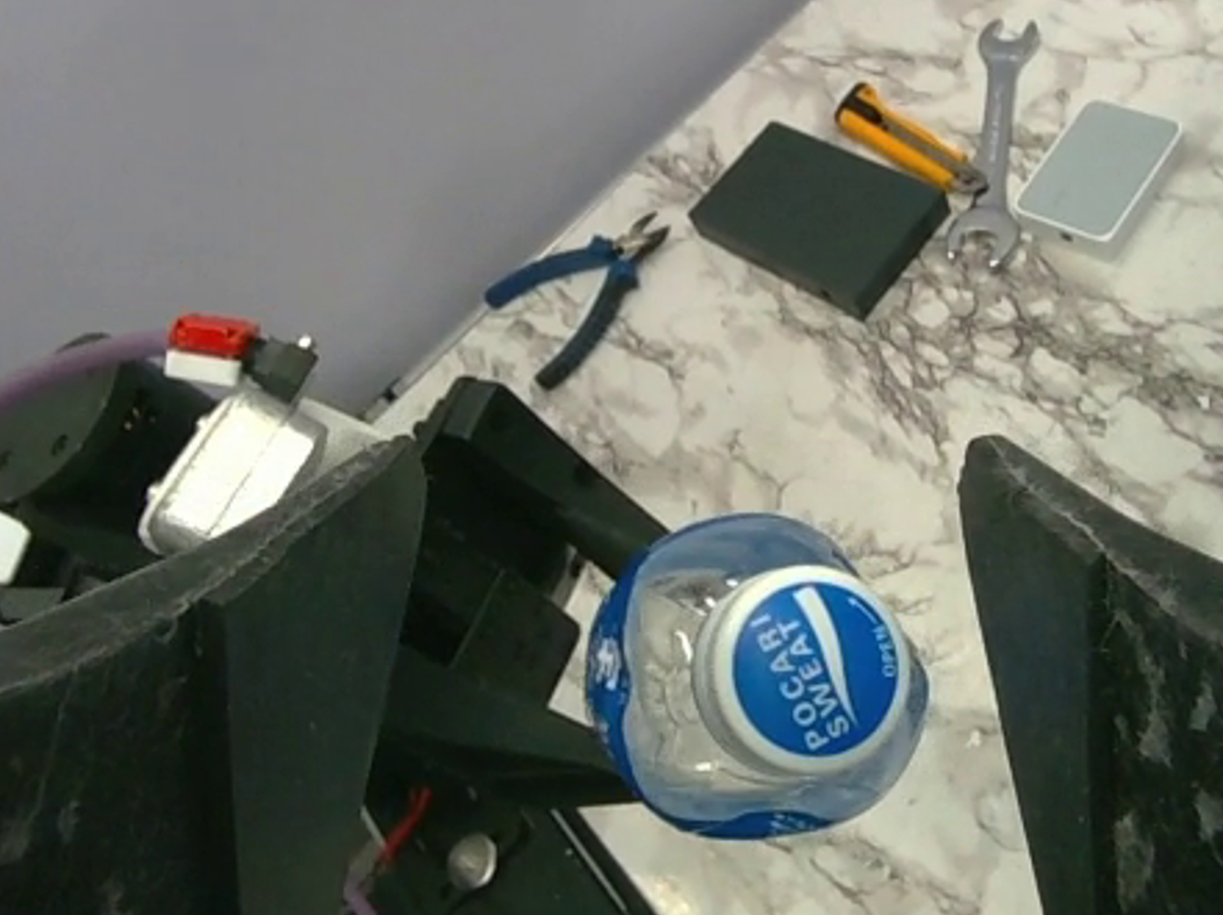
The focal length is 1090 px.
> The cap @ x=791, y=669 less wide than 7 cm? Return JSON.
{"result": true}
> From this vantage point, how far off is the cap @ x=791, y=669, in centimetres? Return JSON.
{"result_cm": 15.6}
